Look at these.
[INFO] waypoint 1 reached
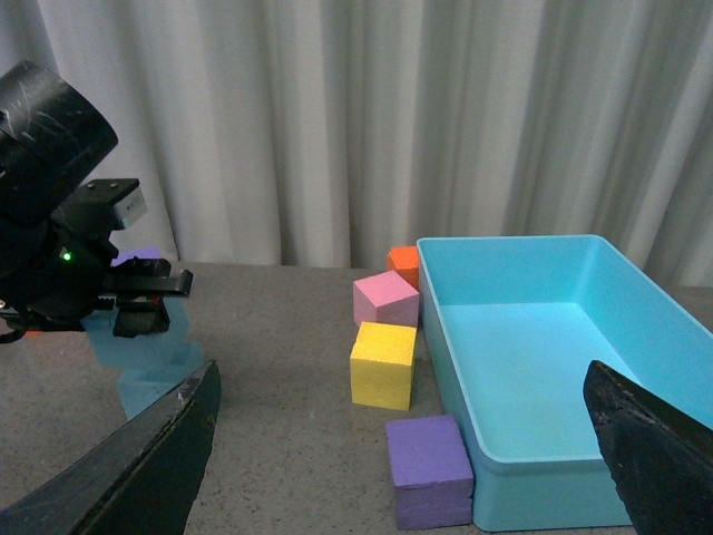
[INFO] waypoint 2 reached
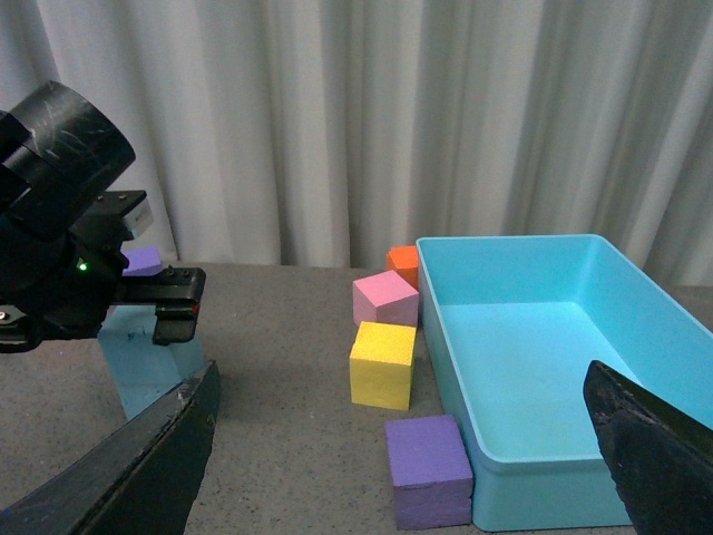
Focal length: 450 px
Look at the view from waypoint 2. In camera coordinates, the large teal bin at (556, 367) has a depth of 49.4 centimetres.
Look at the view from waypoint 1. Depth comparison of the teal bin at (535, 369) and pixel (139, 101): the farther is pixel (139, 101).
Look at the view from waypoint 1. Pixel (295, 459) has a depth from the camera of 39.8 centimetres.
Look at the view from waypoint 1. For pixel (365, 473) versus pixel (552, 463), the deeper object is pixel (365, 473).
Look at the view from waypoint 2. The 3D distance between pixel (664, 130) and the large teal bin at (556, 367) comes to 35.1 centimetres.
